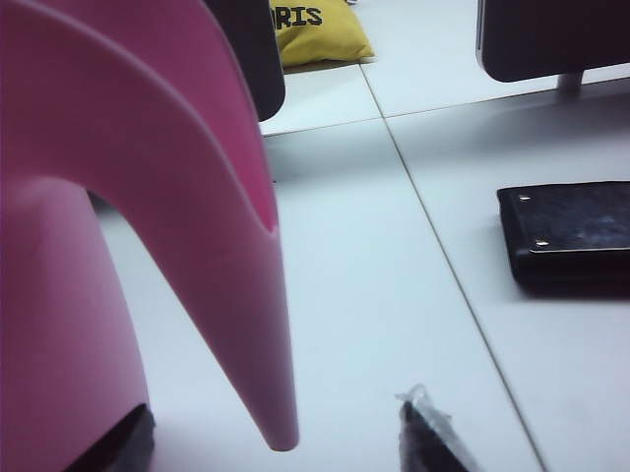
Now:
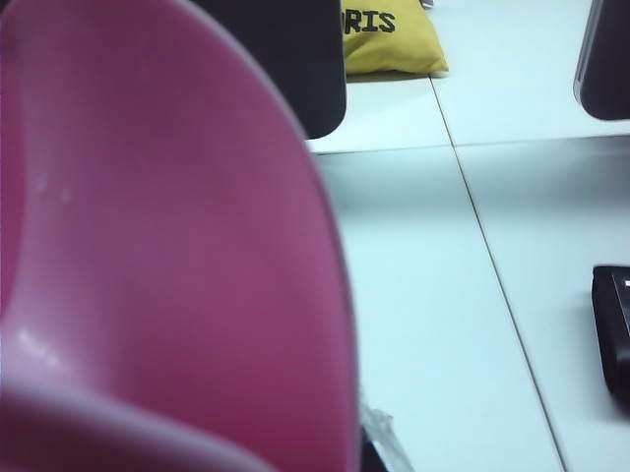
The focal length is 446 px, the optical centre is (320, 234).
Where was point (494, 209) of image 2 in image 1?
[422, 163]
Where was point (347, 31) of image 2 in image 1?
[279, 27]
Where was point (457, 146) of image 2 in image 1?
[386, 117]
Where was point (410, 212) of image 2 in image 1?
[351, 174]
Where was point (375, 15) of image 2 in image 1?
[302, 10]
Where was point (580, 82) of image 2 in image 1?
[480, 50]
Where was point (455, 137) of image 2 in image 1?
[384, 110]
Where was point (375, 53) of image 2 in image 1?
[307, 45]
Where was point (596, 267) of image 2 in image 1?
[498, 191]
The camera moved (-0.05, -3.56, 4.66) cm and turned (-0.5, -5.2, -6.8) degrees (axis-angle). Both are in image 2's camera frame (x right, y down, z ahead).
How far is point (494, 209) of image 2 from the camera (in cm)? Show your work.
Match in image 1: (422, 163)
Lens distortion: small
With the camera's turn undone = (422, 163) rotated by (0.5, 5.2, 6.8) degrees = (474, 172)
Shift in y = 172 - 209 = -37 px
Pixels from centre = 172 - 234 = -62 px
Depth = (focal length · move down - pixels from centre · move ahead) / shift = (446 · (-3.56) - (-62) · 4.66) / (-37) = (-1587.76 - (-288.92)) / (-37) = -1298.84 / (-37) = 35.1 cm
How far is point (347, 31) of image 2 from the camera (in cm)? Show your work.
Match in image 1: (279, 27)
Lens distortion: small
With the camera's turn undone = (279, 27) rotated by (0.5, 5.2, 6.8) degrees = (344, 22)
Shift in y = 22 - 31 = -9 px, too small to triangulate
Depth by eye ≈ 58.1 cm
